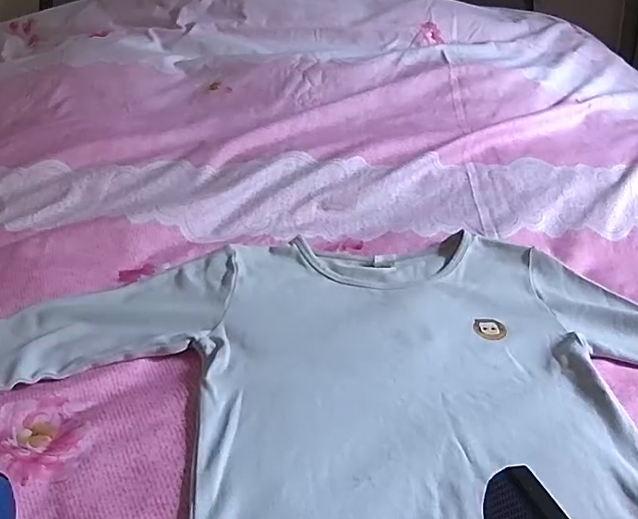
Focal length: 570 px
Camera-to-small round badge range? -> About 468 mm.
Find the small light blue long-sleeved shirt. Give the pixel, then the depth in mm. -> (377, 413), 380 mm
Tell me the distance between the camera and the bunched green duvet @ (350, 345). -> Can't see any bunched green duvet.
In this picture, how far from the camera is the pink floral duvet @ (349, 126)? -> About 723 mm.
